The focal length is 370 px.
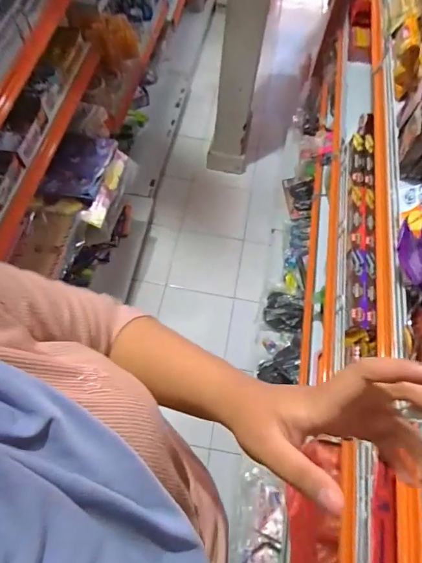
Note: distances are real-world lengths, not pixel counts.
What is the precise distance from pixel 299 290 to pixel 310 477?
4.151 ft

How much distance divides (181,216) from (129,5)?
0.919 m

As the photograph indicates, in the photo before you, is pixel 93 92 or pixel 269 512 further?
pixel 93 92

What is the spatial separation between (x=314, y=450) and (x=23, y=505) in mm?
746

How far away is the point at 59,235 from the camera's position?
3.524ft

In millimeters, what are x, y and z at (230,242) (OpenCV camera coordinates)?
(91, -180, 1707)

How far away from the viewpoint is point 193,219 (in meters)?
1.815

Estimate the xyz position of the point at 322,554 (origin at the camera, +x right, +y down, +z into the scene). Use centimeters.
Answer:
(21.3, 52.1, 70.7)

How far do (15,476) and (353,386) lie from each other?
197 millimetres

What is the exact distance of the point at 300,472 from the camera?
22.4 cm

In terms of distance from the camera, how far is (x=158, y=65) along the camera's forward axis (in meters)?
2.033

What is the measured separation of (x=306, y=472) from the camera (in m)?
0.223

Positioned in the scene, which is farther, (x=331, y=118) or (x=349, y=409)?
(x=331, y=118)

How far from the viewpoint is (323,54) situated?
179.3 cm

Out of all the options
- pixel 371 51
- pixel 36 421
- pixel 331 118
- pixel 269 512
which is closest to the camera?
pixel 36 421

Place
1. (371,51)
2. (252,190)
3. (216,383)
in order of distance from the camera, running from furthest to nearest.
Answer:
(252,190)
(371,51)
(216,383)

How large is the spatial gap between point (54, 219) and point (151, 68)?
1397mm

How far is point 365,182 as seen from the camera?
103.5cm

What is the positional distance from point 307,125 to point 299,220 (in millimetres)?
541

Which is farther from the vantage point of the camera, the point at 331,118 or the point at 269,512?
the point at 331,118

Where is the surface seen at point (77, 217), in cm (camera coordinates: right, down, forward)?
(-38.5, -18.4, 107.1)

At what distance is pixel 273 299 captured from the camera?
1444mm

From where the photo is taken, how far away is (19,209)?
1040 mm
